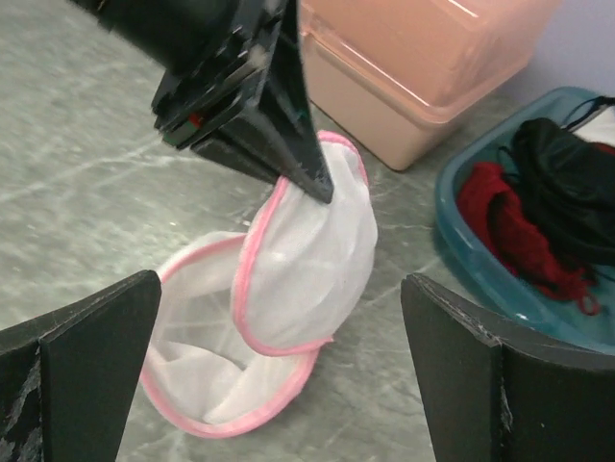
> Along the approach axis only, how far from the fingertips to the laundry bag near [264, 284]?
41 millimetres.
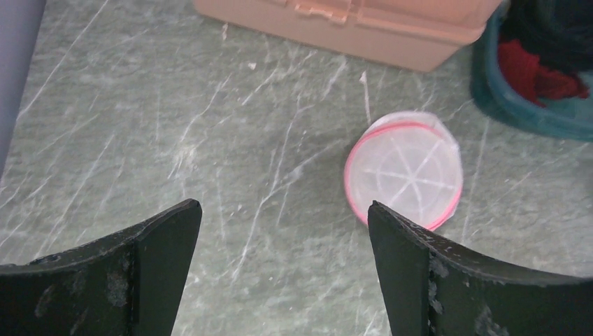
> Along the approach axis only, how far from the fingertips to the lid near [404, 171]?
166 millimetres.
